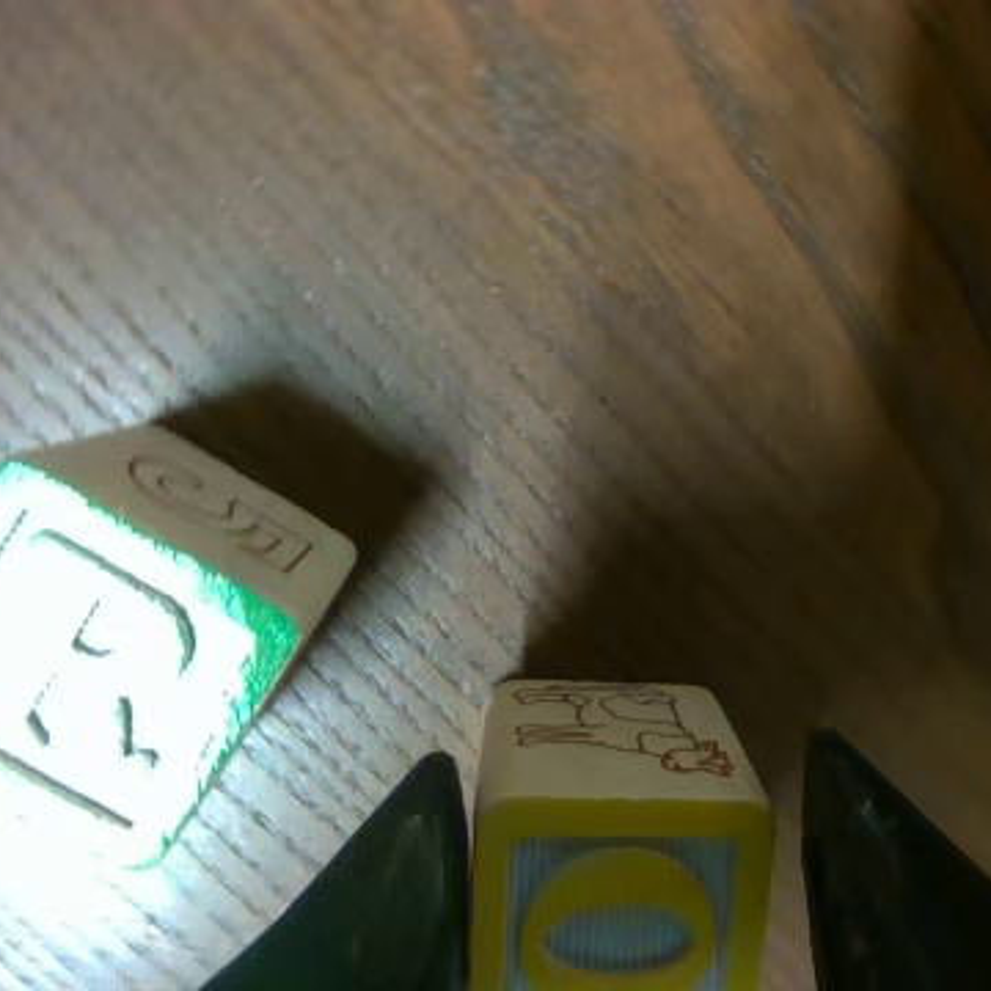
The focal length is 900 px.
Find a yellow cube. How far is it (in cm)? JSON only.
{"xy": [626, 827], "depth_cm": 7.9}
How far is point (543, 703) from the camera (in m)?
0.101
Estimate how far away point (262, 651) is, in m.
0.081
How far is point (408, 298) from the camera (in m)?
0.105
